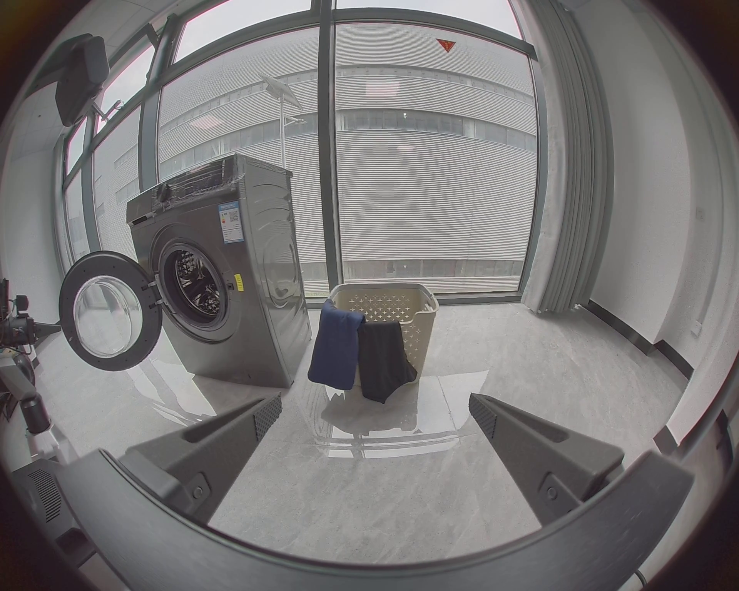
(1) Determine whether the spot at (195,226) is located at a distance greater than 20 cm from the camera. True or false?
Solution: True
(2) Need depth of the spot at (546,253) from the camera. Roughly is fine.
Solution: Roughly 102 cm
(3) Camera-to-spot at (330,400) range? Roughly is fine.
Solution: Roughly 70 cm
(4) Can you tell how far the spot at (505,381) is from the camera? Roughly is fine.
Solution: Roughly 72 cm
(5) Give me the direct distance from the spot at (554,288) to the spot at (546,253). Roughly is fine.
Solution: Roughly 27 cm
(6) How much distance separates the camera from the spot at (355,228)? Roughly is fine.
Solution: Roughly 122 cm
